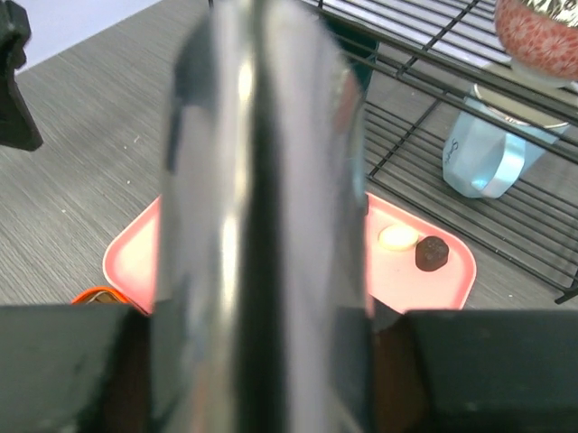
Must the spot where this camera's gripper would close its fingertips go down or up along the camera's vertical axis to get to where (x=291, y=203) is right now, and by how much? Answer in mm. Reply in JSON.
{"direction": "up", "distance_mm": 20}

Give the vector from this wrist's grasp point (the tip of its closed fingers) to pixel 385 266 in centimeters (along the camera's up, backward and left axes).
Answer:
(-3.0, -18.6, -9.3)

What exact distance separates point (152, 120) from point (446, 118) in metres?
0.371

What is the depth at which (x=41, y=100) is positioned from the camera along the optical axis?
474 millimetres

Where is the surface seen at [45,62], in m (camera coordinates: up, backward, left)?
(0.228, -0.520, 0.364)

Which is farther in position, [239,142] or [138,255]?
[138,255]

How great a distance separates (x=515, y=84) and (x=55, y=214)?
17.64 inches

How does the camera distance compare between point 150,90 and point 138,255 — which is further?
point 150,90

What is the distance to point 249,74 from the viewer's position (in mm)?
66

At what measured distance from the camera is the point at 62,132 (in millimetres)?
442

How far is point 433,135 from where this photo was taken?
1.368 feet

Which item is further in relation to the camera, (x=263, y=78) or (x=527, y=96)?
(x=527, y=96)

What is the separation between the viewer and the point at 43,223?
37.0 cm

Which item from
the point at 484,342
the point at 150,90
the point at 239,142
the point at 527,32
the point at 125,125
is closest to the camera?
the point at 484,342

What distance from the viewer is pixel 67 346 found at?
1.25 inches

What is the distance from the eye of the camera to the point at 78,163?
41.3 centimetres

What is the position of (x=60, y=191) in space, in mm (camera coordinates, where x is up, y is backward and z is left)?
(27, -392, 257)

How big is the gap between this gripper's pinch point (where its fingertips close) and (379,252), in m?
0.214

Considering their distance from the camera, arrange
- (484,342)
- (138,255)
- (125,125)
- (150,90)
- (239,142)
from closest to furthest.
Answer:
(484,342)
(239,142)
(138,255)
(125,125)
(150,90)

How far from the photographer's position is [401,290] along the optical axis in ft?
1.060

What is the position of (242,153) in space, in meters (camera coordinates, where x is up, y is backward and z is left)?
(0.011, -0.062, 0.008)

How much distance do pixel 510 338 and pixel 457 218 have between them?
1.184ft

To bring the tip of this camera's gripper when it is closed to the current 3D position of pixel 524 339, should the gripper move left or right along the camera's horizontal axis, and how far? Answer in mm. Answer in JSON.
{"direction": "right", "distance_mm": 24}

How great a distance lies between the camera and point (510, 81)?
0.877 ft

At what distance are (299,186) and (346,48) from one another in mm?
354

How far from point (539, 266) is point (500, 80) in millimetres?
181
